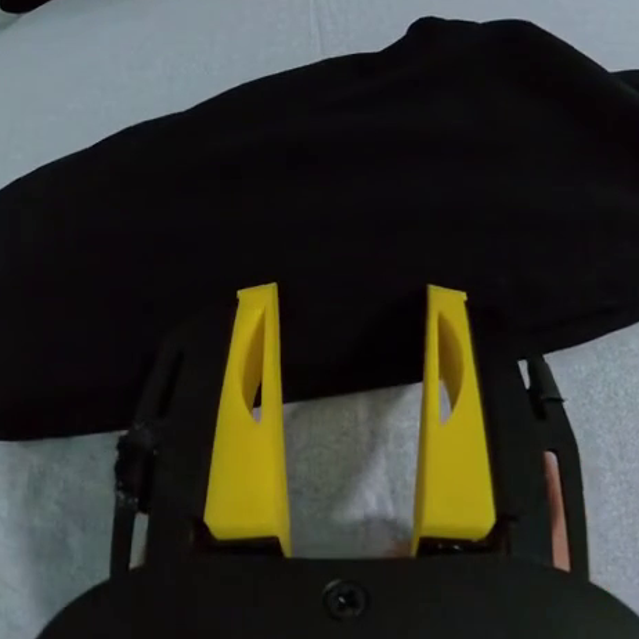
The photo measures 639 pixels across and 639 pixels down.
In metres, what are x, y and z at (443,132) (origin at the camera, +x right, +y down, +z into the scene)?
(0.074, -0.115, 0.210)

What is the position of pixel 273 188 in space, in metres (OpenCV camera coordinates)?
(-0.027, -0.074, 0.213)

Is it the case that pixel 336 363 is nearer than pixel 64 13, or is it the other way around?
pixel 336 363

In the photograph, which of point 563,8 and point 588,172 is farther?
point 563,8

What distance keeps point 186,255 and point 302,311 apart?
76 mm

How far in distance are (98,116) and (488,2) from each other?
442mm

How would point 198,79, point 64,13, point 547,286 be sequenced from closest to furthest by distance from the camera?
point 547,286 < point 198,79 < point 64,13

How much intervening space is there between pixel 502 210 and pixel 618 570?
20.7 centimetres

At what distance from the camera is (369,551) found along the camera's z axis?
0.523 ft

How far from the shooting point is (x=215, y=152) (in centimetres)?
22.3

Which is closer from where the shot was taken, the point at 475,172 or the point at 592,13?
the point at 475,172

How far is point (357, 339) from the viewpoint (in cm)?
18.6

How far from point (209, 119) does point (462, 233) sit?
7.20 inches

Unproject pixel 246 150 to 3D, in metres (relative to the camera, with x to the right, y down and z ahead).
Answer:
(-0.045, -0.102, 0.219)

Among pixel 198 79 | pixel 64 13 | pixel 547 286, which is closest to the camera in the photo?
pixel 547 286

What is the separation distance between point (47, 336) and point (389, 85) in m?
0.269

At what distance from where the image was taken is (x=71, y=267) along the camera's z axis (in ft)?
0.708

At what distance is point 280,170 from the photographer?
0.215 m

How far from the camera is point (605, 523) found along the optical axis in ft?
0.480

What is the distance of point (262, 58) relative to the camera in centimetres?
29.8

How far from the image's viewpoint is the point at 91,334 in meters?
0.201

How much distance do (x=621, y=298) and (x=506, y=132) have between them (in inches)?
4.91

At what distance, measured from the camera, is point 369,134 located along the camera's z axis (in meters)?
0.212
